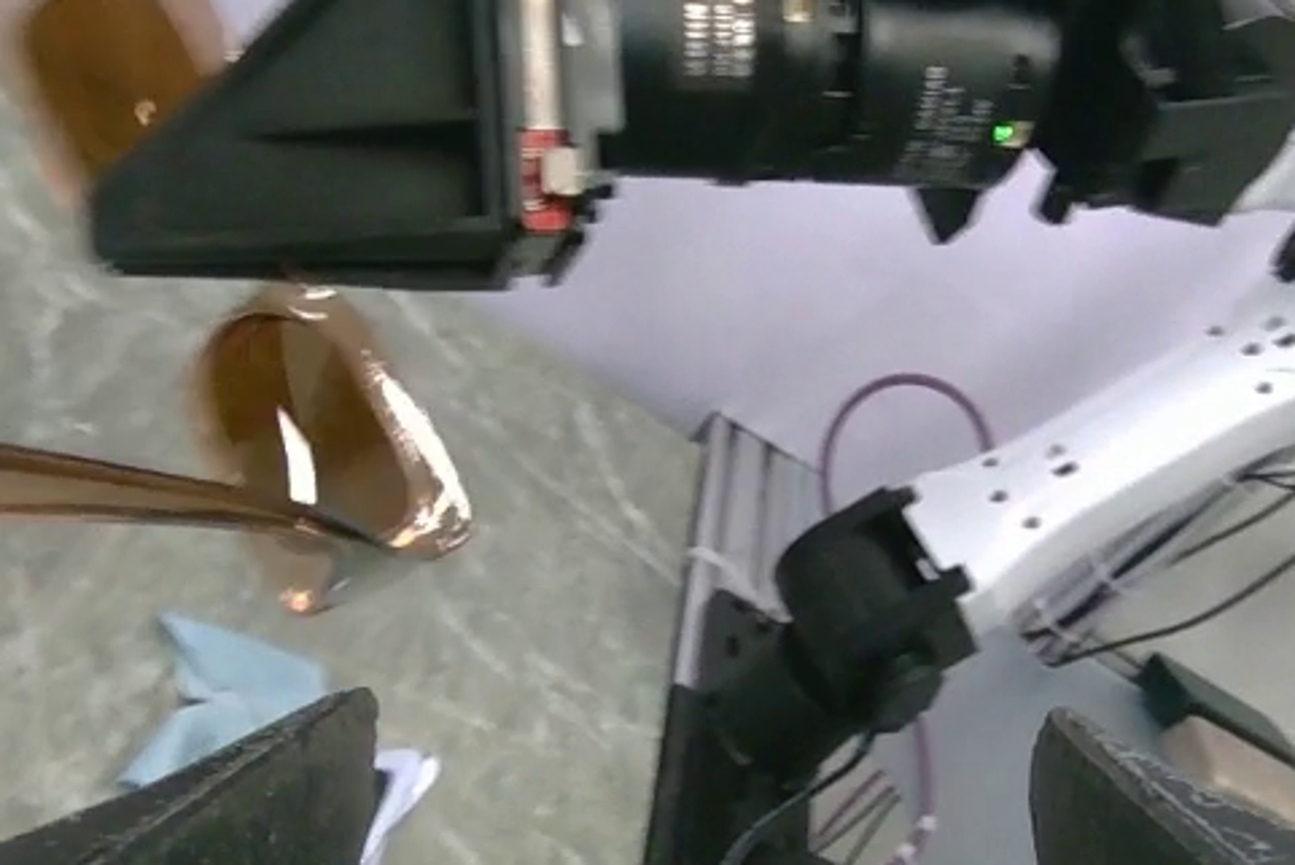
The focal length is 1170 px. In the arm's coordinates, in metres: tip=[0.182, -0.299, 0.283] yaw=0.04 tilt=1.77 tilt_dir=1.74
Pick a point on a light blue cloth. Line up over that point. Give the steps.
Light blue cloth: pixel (246, 680)
Where the gripper would land: below the picture
Error right in the picture: about -0.050 m
Error up in the picture: about 0.209 m
Picture right, in the arm's axes = (cos(yaw), sin(yaw)) = (cos(0.04), sin(0.04)) = (0.999, 0.040)
Picture up, in the arm's axes = (-sin(yaw), cos(yaw)) = (-0.040, 0.999)
Move = error right * picture right + error up * picture up = -0.050 * (0.999, 0.040) + 0.209 * (-0.040, 0.999) = (-0.058, 0.207) m
New position = tip + move = (0.182, -0.299) + (-0.058, 0.207) = (0.124, -0.092) m
Distance to move = sqrt((-0.058)^2 + 0.207^2) = 0.215 m
Lined up before the move (within 0.02 m)? 0.215 >= 0.02, so no
